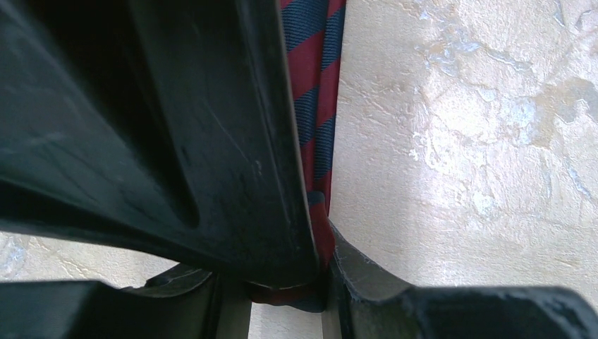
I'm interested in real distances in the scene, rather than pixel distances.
I'm wondering how far the point at <490, 42> is from the point at <549, 264>. Roughly is fine. Answer: roughly 11 centimeters
The point at <549, 264> vs the point at <183, 251>: is the first one nearer the camera? Answer: no
Is the point at <537, 58> in front of the point at <304, 221>, as seen from the camera? Answer: no
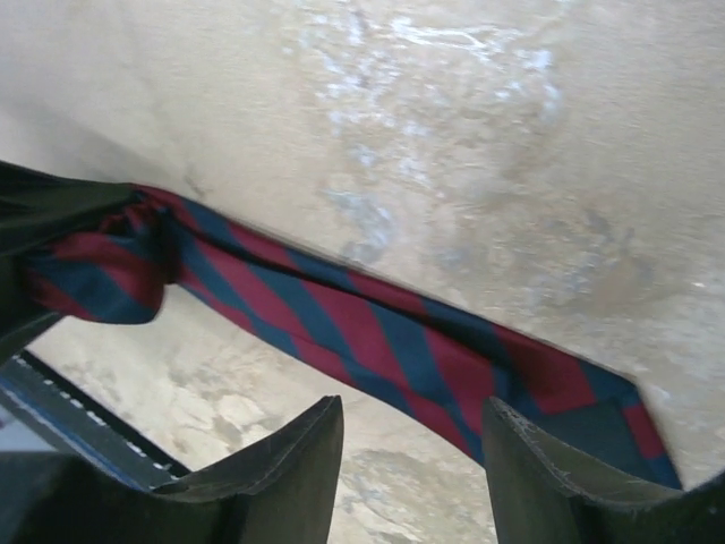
I'm wondering how far the point at <557, 91> is from the point at <647, 156>. Roughly is fine. Answer: roughly 3 centimeters
The point at <426, 249> vs the point at <647, 156>: is the first one nearer the camera? Answer: no
Is the point at <518, 405> in front of the point at <596, 171>, as seen from the camera? Answer: no
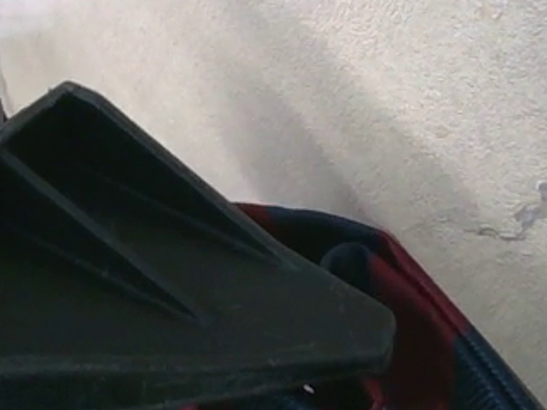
I'm wondering how far the point at <147, 168> is from the point at <197, 390>. Roughly is fine. Answer: roughly 4 centimeters
The point at <197, 390> vs the point at <70, 29>: is the first one nearer the camera? Answer: yes
Is the point at <147, 371> in front of the point at <147, 168>, as seen from the camera? Answer: yes
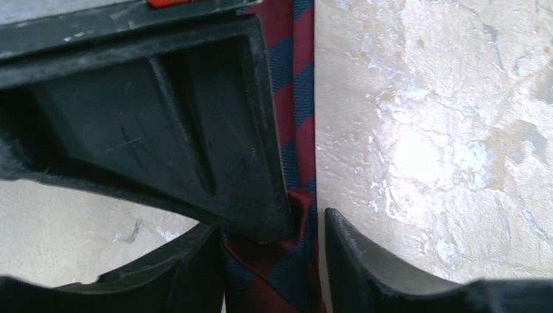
I'm wondering how far the point at <240, 101> is from the point at <170, 203>. Roughly is fine. Answer: roughly 4 centimeters
The point at <412, 216> vs the point at <240, 101>: is the first one nearer the camera? Answer: no
Is the point at <450, 234> in front of the point at <152, 190>, as seen from the camera? Answer: no
